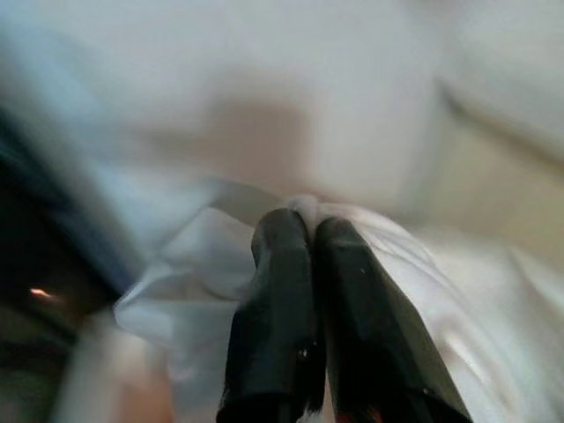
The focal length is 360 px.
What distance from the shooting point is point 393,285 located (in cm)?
6.6

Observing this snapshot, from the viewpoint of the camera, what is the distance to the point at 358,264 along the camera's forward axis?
68 mm

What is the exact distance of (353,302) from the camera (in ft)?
0.201

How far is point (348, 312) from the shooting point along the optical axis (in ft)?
0.199

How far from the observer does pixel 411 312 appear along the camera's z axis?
0.207 feet

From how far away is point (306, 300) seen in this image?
0.197 feet

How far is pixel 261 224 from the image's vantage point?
0.095 meters

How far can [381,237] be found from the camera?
0.438ft

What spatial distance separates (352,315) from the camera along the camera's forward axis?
0.060m
